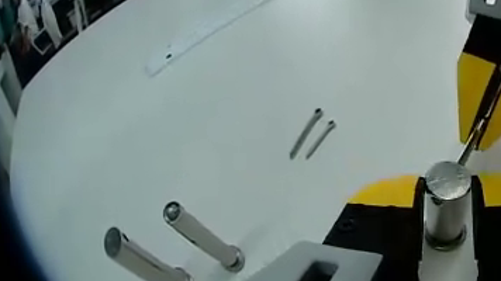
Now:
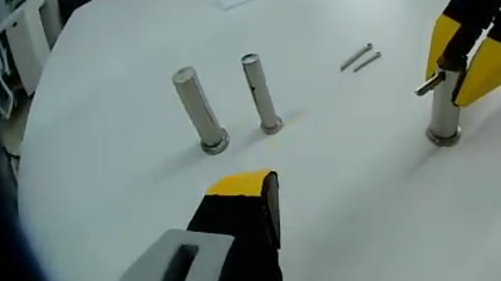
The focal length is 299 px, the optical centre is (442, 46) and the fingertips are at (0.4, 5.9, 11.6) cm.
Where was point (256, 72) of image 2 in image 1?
[189, 225]
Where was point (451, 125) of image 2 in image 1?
[453, 224]
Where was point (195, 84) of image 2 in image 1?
[126, 246]
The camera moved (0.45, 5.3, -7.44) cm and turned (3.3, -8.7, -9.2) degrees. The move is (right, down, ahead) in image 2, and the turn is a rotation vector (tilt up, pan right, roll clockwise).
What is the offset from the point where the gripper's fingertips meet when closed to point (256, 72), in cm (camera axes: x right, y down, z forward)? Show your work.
Same point in image 1: (189, 225)
Lens distortion: too large to triangulate
Estimated depth ≈ 17.0 cm
Right of the camera ≈ -12.4 cm
Down from the camera ≈ 1.7 cm
From the fingertips = (right, down, depth) - fingertips = (-12.4, 1.7, 17.0) - (0.4, 5.9, 11.6) = (-12.8, -4.2, 5.4) cm
If I closed now, would that point be between the fingertips? no
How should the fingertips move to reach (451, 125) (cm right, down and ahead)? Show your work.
Same point in image 1: (453, 224)
Lens distortion: too large to triangulate
Estimated depth ≈ 20.3 cm
Right of the camera = (x - centre x) · depth / focal length = (451 - 442) · 20.3 / 299 = 0.6 cm
Down from the camera = (y - centre y) · depth / focal length = (125 - 46) · 20.3 / 299 = 5.4 cm
From the fingertips = (right, down, depth) - fingertips = (0.6, 5.4, 20.3) - (0.4, 5.9, 11.6) = (0.2, -0.5, 8.7) cm
If I closed now, would that point be between the fingertips? no
